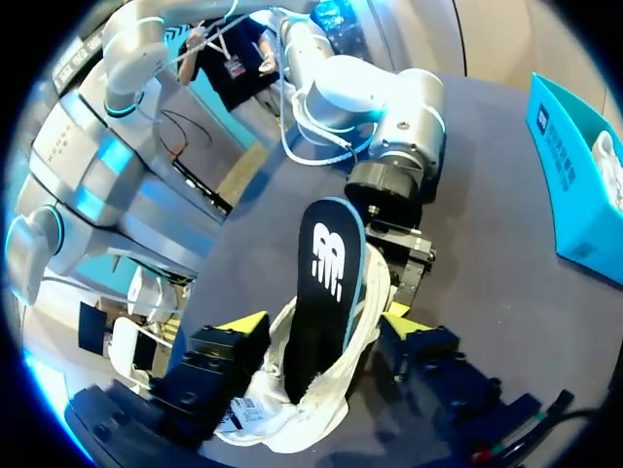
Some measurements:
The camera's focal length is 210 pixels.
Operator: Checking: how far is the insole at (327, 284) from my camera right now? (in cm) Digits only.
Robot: 16.0
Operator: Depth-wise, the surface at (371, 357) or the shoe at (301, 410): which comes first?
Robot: shoe at (301, 410)
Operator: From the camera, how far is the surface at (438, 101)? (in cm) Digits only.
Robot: 21.2
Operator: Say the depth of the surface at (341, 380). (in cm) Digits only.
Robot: 14.3
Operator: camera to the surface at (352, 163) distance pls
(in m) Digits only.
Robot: 0.368
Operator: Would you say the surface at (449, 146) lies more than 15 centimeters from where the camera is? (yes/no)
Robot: yes
